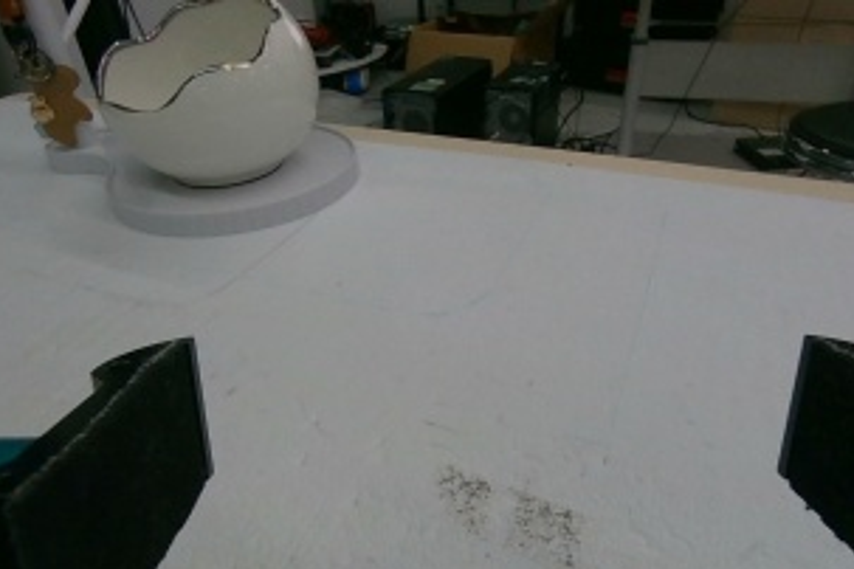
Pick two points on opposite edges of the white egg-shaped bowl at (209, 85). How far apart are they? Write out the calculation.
Physical size ≈ 13.3 cm
Edge pixels: (100, 92), (317, 92)
Size in the image = 317 - 100 = 217 px
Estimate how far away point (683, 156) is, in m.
2.05
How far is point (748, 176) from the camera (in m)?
0.45
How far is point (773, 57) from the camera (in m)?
1.65
